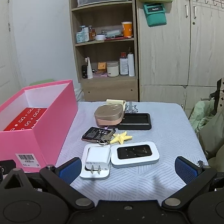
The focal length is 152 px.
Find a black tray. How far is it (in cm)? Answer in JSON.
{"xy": [135, 122], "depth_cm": 39.5}
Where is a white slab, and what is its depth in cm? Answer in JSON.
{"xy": [94, 174], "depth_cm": 25.4}
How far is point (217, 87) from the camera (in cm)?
77.7
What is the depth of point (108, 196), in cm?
22.7
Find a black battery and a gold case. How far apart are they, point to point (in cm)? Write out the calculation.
Black battery: at (94, 133), depth ≈ 36.5 cm
Gold case: at (108, 114), depth ≈ 36.6 cm
Gap in the image plane ≈ 5.8 cm
Depth gap = 36.6 - 36.5 = 0.1 cm
Distance = √(gap in the image plane² + depth gap²) = √(5.8² + 0.1²) = 5.8 cm
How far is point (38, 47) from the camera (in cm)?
124.1
